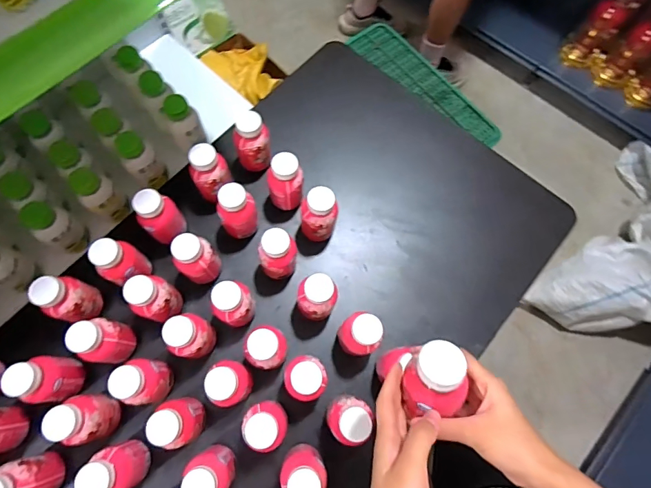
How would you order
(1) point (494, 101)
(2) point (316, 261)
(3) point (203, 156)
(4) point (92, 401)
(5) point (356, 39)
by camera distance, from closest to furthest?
(4) point (92, 401) < (3) point (203, 156) < (2) point (316, 261) < (5) point (356, 39) < (1) point (494, 101)

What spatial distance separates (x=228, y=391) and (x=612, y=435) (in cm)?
143.2

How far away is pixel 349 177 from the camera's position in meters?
0.760

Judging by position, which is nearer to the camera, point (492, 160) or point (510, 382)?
point (492, 160)

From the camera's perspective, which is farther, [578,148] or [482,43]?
[482,43]

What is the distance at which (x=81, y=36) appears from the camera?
398 mm

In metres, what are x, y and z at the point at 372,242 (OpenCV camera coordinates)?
(0.081, -0.003, 0.725)

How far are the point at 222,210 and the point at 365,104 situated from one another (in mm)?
358

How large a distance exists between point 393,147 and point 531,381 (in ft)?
3.316

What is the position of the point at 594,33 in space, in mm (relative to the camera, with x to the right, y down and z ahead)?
(1049, -828, 1636)

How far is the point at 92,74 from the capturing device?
76.9 cm

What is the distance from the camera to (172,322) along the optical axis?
0.545 m

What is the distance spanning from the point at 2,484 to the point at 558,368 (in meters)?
1.498

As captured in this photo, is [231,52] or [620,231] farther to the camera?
[620,231]

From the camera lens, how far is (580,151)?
65.32 inches

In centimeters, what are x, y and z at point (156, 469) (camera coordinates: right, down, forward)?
(-24.3, 32.1, 59.8)

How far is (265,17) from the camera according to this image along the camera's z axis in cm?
202.0

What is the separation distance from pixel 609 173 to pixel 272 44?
63.91 inches

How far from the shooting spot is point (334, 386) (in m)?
0.644

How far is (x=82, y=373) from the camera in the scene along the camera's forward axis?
1.992 ft

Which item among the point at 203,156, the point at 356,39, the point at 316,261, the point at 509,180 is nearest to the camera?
the point at 203,156

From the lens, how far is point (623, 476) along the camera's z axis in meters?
1.371

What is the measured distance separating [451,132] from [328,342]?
457 millimetres
